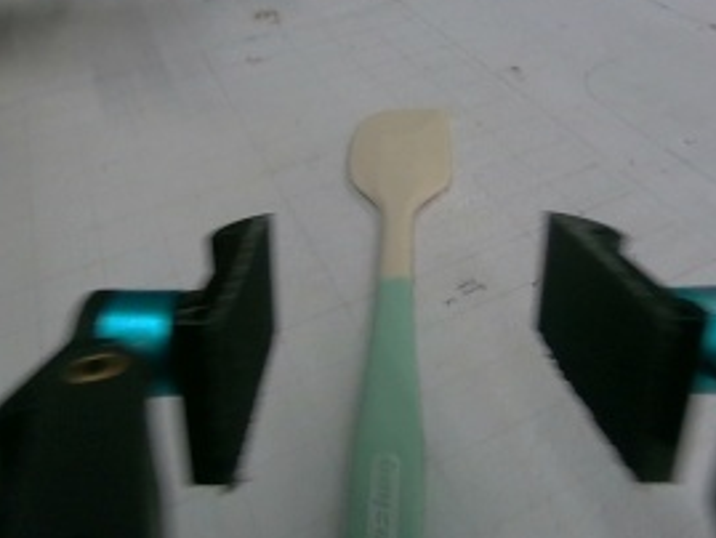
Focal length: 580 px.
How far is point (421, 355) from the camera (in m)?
0.175
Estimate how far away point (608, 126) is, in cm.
25.3
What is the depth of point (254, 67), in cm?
31.0
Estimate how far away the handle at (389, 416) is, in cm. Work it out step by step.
Physical span ≈ 1.6 cm
Opposite edges: (361, 415), (420, 419)
Span in the image = √((420 − 361)² + (419 − 415)²) = 59 px
Distance from the camera = focal length × physical span ÷ span in the image = 580 × 1.6 ÷ 59 = 15.7 cm
